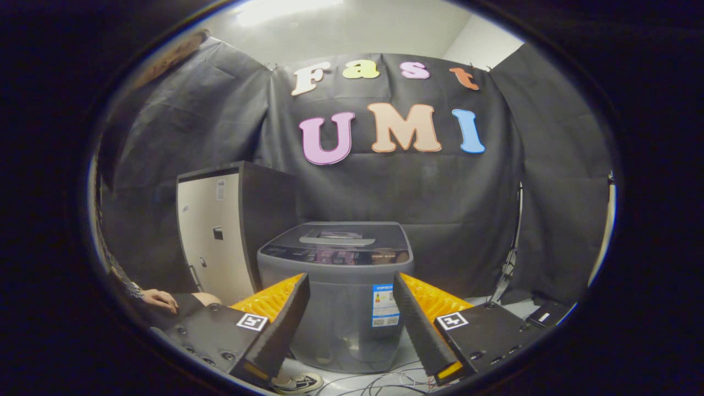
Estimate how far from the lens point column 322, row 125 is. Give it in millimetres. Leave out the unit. 771
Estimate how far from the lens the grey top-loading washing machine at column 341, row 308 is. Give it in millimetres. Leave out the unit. 331
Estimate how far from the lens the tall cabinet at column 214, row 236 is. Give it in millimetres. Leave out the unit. 339
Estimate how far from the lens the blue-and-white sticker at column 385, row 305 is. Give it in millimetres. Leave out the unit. 331
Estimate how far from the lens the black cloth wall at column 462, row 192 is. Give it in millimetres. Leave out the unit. 709
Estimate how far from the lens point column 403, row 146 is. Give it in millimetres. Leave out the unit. 721
